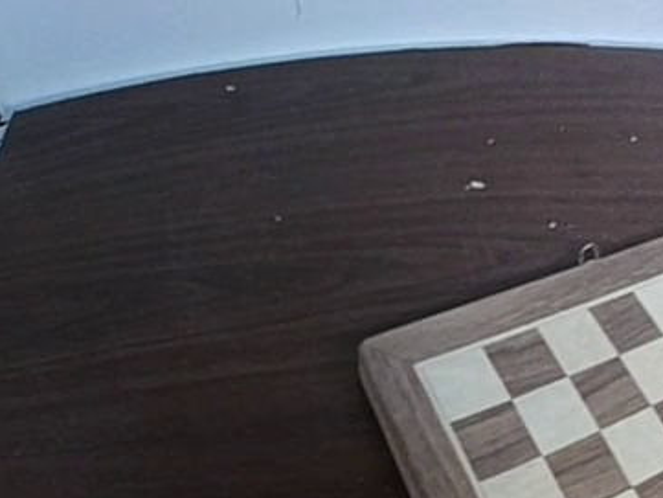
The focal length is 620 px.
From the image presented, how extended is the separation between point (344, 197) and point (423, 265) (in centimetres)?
7.2

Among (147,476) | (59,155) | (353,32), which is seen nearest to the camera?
(147,476)

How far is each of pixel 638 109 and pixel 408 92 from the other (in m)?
0.182

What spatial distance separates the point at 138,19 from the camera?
1.622ft

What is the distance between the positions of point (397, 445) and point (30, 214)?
308 millimetres

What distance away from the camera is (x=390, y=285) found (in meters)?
0.339

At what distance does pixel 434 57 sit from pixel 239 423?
0.346 metres

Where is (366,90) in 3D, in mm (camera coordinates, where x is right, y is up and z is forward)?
(27, 122, 467)

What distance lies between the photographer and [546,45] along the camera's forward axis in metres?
0.508

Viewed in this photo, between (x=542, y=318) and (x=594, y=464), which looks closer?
(x=594, y=464)

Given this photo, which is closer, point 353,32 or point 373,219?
point 373,219

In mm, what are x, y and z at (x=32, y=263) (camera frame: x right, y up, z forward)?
(-194, -5, 372)

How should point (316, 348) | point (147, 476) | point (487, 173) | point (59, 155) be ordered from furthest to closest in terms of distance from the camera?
point (59, 155) > point (487, 173) > point (316, 348) > point (147, 476)

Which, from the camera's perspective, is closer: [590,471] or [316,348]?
[590,471]

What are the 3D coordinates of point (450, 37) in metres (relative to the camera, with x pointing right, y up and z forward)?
(0.105, 0.189, 0.525)

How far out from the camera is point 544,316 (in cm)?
28.9

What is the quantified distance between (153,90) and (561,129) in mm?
322

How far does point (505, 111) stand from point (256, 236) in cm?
21.0

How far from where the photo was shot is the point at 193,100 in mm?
478

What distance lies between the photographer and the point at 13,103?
0.528 meters

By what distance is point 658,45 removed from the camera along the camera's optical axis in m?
0.523

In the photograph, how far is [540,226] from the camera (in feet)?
1.185

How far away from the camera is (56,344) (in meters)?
0.327
